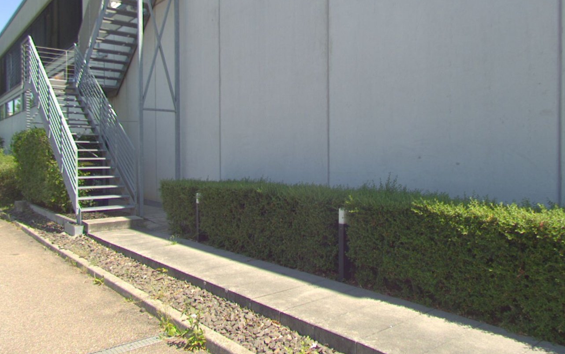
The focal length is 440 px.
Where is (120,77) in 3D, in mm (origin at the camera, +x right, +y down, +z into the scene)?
(-4524, -2697, 12079)

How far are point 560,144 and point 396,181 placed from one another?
180 centimetres

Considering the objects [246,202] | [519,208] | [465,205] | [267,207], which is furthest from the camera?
[246,202]

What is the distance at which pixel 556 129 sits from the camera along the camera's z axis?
4.04m

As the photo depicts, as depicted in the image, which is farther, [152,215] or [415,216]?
[152,215]

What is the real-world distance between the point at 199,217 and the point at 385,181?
2.80 meters

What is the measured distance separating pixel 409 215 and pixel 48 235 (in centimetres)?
723

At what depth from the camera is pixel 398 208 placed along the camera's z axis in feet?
13.0

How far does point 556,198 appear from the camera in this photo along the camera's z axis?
4.06m

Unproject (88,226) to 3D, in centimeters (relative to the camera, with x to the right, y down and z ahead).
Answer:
(-332, 83, 751)

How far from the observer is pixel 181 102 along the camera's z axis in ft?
31.0

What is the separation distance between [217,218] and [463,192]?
3288 mm

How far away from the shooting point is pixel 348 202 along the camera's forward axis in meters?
4.62

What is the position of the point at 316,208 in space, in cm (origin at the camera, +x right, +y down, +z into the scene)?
(36, 32, 465)

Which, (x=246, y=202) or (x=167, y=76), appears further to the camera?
(x=167, y=76)

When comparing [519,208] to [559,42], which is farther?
[559,42]

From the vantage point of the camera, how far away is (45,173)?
9418 mm

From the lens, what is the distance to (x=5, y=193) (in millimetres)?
12714

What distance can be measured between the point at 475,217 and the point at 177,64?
291 inches

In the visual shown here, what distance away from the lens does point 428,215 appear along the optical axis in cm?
370

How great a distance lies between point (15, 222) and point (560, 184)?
34.9 feet

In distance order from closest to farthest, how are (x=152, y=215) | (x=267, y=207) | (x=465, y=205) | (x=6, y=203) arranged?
(x=465, y=205) < (x=267, y=207) < (x=152, y=215) < (x=6, y=203)

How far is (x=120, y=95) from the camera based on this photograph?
12215 mm
